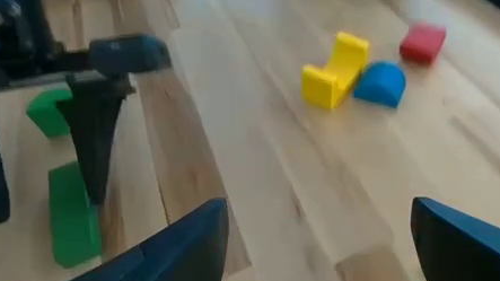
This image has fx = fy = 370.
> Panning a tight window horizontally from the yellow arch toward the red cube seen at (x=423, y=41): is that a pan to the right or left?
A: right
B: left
A
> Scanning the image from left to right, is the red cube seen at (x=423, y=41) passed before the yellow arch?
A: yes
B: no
B
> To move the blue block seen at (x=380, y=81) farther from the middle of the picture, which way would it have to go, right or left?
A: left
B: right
B
